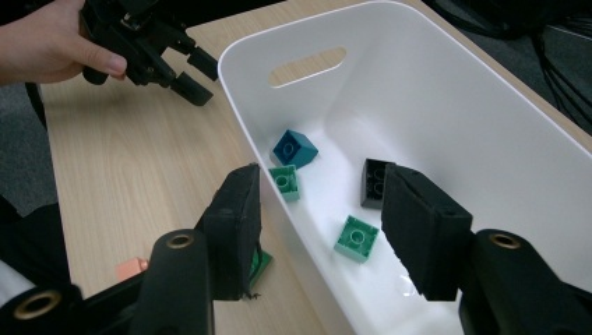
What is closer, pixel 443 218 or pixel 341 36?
pixel 443 218

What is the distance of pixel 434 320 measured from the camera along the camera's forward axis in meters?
0.261

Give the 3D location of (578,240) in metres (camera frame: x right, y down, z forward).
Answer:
(0.187, 0.048, 0.199)

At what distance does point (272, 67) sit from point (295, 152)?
0.304 feet

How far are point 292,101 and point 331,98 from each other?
5.3 cm

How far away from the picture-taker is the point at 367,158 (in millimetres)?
314

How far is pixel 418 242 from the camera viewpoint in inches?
3.03

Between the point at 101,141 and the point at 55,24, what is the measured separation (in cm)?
13.0

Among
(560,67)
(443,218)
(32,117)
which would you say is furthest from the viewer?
(560,67)

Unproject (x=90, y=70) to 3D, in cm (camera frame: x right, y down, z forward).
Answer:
(-22.4, -10.7, 32.9)

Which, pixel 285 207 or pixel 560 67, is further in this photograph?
pixel 560 67

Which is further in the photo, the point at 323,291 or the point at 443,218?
the point at 323,291

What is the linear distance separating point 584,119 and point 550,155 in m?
1.453

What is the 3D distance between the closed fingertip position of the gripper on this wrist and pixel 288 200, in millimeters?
197

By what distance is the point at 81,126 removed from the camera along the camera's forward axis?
365 mm

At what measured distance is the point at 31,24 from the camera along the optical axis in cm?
27.2

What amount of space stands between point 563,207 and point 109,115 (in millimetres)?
457

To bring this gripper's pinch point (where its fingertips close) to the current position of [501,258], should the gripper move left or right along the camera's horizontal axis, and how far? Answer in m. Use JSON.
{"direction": "right", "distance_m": 0.033}

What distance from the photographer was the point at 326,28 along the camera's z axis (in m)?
0.258

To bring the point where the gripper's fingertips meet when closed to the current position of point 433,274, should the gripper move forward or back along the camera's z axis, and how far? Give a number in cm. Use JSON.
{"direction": "back", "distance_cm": 3.9}

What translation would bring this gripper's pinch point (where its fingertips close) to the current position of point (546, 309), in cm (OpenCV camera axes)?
(3.2, 1.5, -6.3)

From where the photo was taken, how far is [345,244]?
27.9 cm

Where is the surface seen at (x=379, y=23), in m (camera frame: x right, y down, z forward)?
(0.076, -0.132, 0.273)

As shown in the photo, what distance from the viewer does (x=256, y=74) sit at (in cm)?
25.9

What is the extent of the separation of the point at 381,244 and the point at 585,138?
31.7 centimetres

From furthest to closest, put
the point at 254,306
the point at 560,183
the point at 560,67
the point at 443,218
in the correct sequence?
the point at 560,67, the point at 254,306, the point at 560,183, the point at 443,218

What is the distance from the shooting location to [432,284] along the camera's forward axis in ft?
0.243
